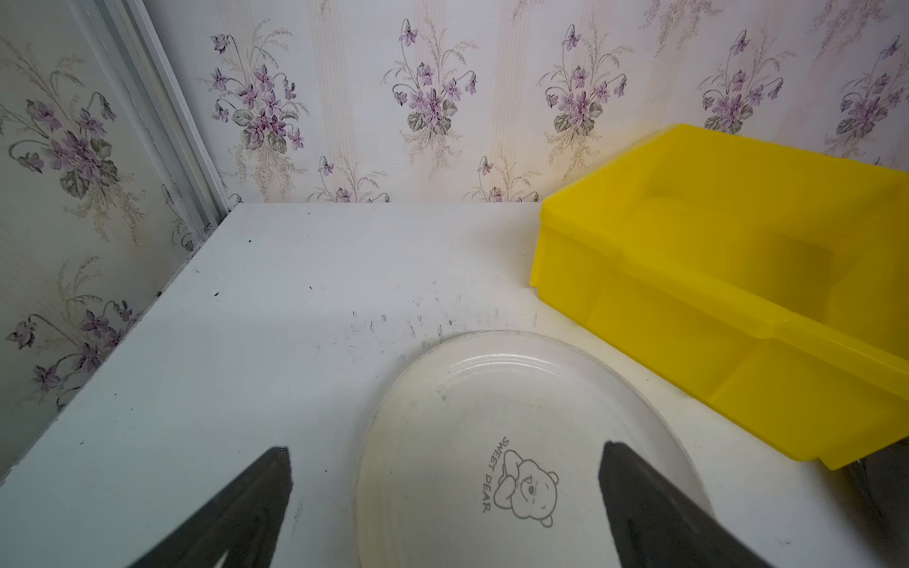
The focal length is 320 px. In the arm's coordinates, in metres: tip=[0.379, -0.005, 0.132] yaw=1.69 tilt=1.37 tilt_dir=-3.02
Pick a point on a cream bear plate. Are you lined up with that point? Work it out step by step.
Cream bear plate: at (497, 419)
Going straight down, the gripper lands: below the picture
Error right in the picture ≈ 0.037 m
Error up in the picture ≈ 0.081 m
Picture right, in the arm's axes = (cos(yaw), sin(yaw)) = (cos(1.69), sin(1.69)) = (-0.119, 0.993)
Picture up, in the arm's axes = (-sin(yaw), cos(yaw)) = (-0.993, -0.119)
Move = error right × picture right + error up × picture up = 0.037 × (-0.119, 0.993) + 0.081 × (-0.993, -0.119) = (-0.085, 0.027) m
Target = tip + move = (0.379, -0.005) + (-0.085, 0.027) = (0.294, 0.022) m
Length of the move = √((-0.085)² + 0.027²) = 0.089 m
Lined up (within 0.02 m)? 0.089 ≥ 0.02, so no
